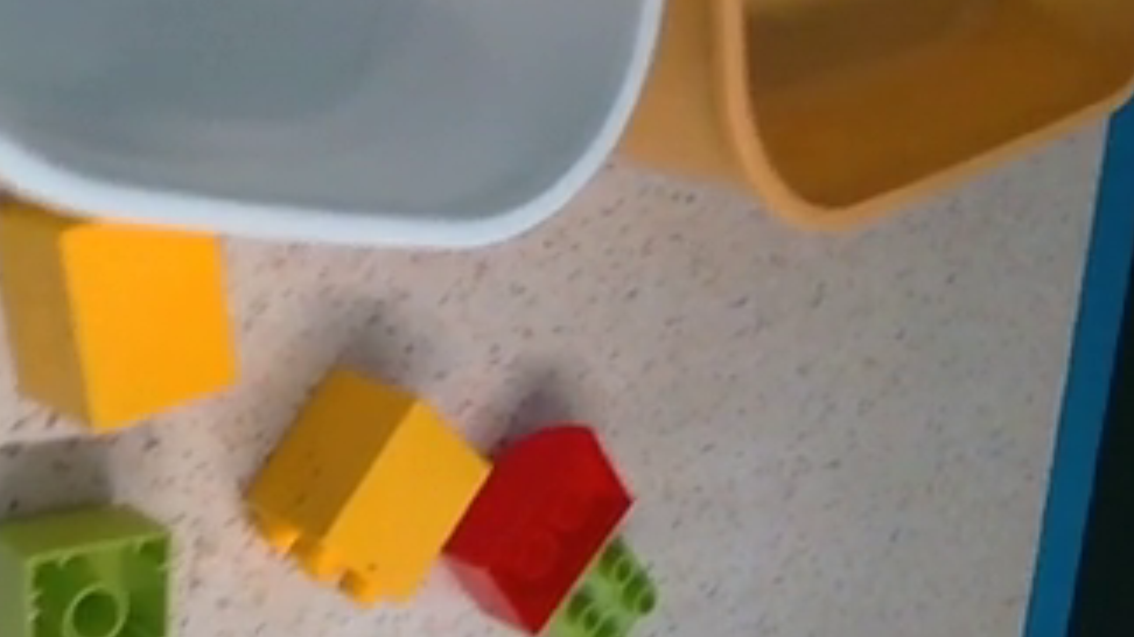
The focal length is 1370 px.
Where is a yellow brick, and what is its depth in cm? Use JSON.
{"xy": [117, 309], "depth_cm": 24.5}
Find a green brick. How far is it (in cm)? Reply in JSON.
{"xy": [71, 575], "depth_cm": 26.3}
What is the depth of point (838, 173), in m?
0.353
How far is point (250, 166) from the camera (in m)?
0.268
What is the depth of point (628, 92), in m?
0.271
